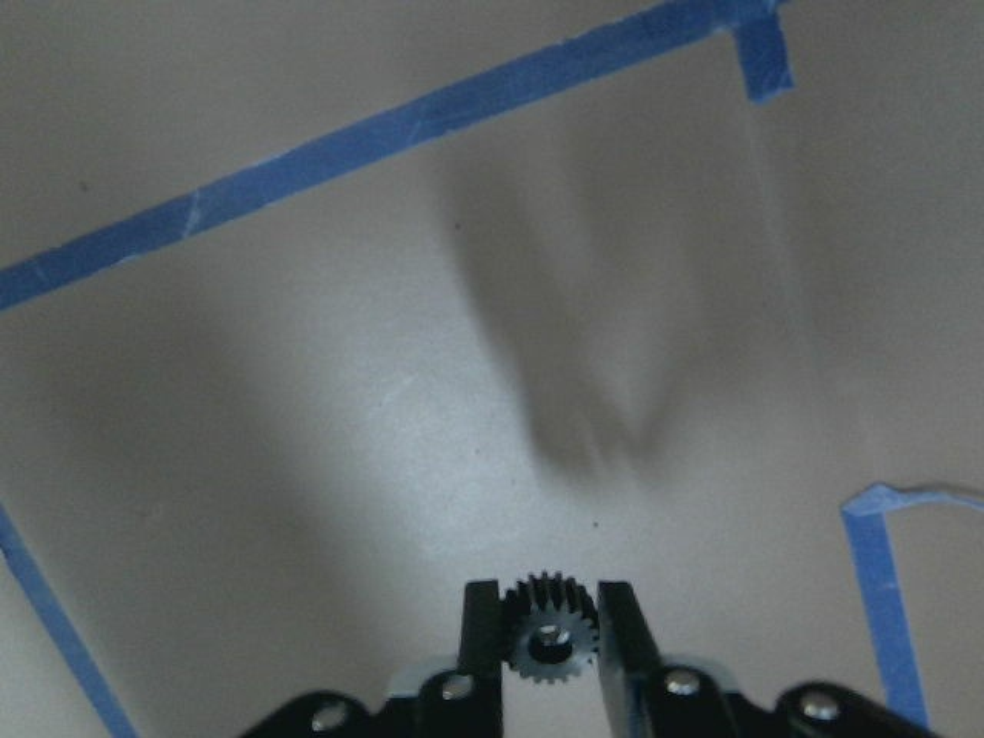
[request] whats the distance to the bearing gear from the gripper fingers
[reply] 0.016 m
